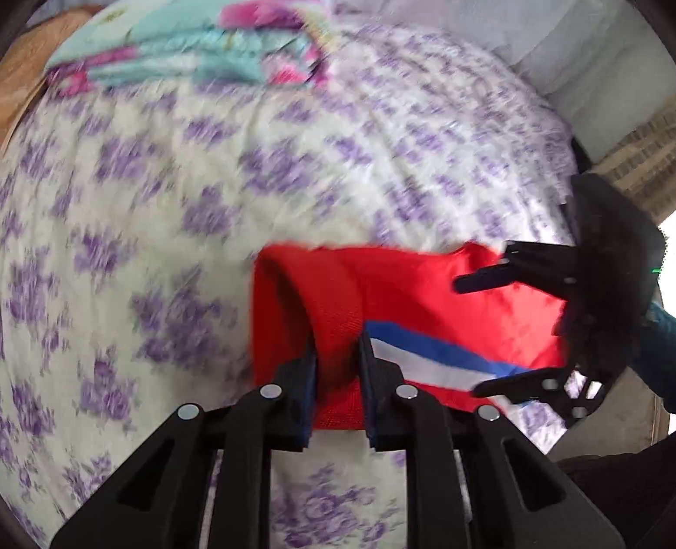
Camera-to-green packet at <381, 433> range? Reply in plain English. This photo doesn't show any green packet.
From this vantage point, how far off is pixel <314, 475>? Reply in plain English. The distance from the camera to pixel <314, 475> is 14.1 centimeters.
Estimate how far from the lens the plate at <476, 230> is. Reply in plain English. I don't see the plate anywhere in the frame.
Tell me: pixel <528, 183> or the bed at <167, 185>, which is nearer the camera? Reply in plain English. Looking at pixel <528, 183> and the bed at <167, 185>, the camera sits closer to the bed at <167, 185>.
